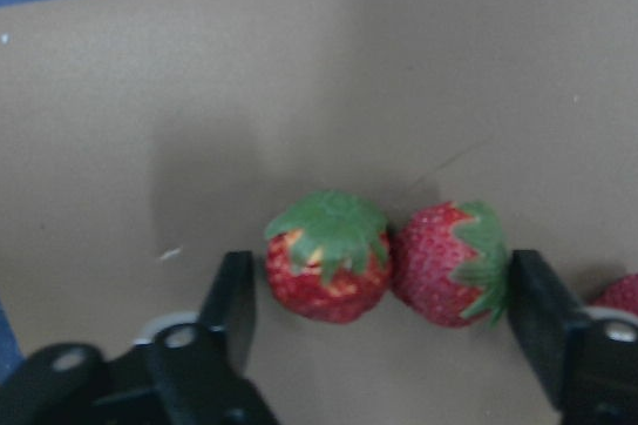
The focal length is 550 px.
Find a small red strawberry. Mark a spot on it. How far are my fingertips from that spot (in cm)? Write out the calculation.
Where the fingertips would meet: at (381, 275), depth: about 15.9 cm
Small red strawberry: at (328, 261), depth: about 12.3 cm
Forward = object depth - fingertip depth = 12.3 - 15.9 = -3.6 cm
Right of the fingertips: about -1.4 cm
Down from the fingertips: about -1.2 cm
Straight-line distance = sqrt(forward^2 + right^2 + down^2) = sqrt((-3.6)^2 + (-1.4)^2 + (-1.2)^2) = 4.0 cm
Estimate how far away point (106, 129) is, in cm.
13.2
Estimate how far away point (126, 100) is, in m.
0.131
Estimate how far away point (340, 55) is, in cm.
13.5
